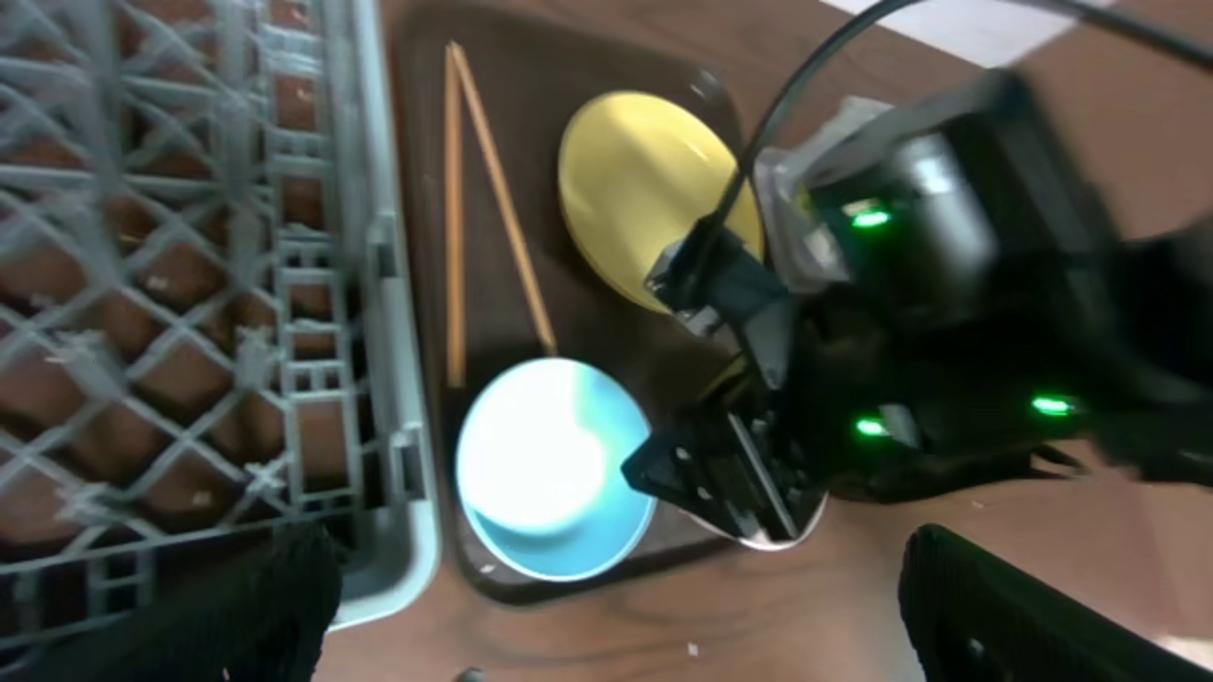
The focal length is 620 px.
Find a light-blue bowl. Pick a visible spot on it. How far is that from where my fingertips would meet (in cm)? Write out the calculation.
Where the fingertips would meet: at (605, 559), depth ≈ 9.5 cm
Light-blue bowl: at (554, 432), depth ≈ 37.9 cm
Ahead = object depth - fingertip depth = 37.9 - 9.5 = 28.4 cm
Right of the fingertips ≈ -3.4 cm
Down from the fingertips ≈ 2.2 cm
Distance = √(ahead² + right² + down²) = √(28.4² + (-3.4)² + 2.2²) = 28.7 cm
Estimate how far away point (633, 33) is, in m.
0.530
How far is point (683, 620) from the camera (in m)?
0.403
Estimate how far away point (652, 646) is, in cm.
38.8
